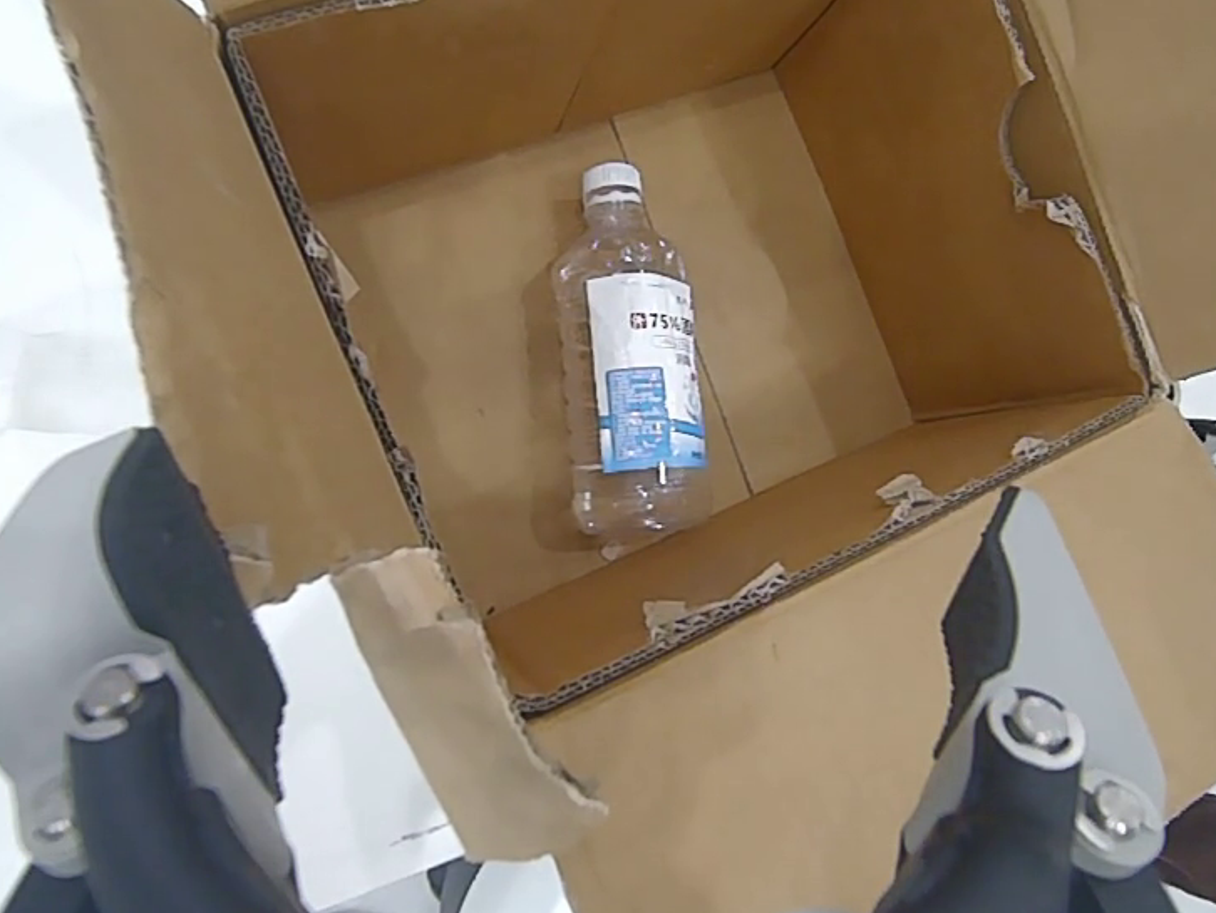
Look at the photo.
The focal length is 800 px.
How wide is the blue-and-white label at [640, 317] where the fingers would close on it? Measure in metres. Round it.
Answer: about 0.05 metres
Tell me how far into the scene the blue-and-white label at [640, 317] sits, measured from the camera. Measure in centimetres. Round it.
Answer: about 37 centimetres
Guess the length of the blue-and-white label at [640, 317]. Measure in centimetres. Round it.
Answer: about 9 centimetres
